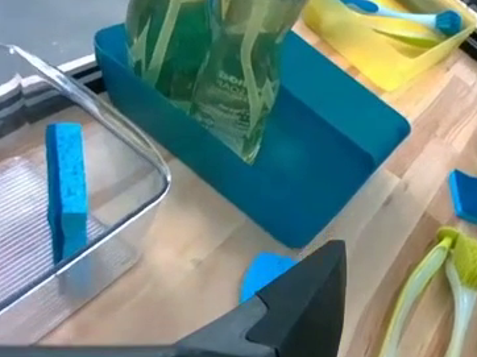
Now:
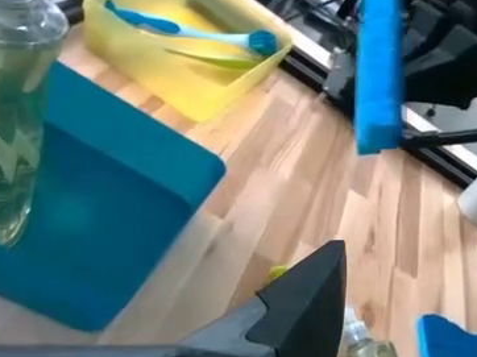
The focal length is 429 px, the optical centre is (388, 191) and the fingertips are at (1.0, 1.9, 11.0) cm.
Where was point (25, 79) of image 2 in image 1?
[280, 30]
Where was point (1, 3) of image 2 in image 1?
out of view
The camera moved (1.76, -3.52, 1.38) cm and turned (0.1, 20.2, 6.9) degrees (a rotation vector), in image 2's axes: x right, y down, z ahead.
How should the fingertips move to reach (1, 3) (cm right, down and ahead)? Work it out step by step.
In image 1: out of view, so can't triangulate
Estimated depth ≈ 21.0 cm
Right of the camera ≈ -19.2 cm
Down from the camera ≈ -9.3 cm
From the fingertips = (right, down, depth) - fingertips = (-19.2, -9.3, 21.0) - (1.0, 1.9, 11.0) = (-20.2, -11.2, 10.0) cm
If I closed now, would that point be between the fingertips? no
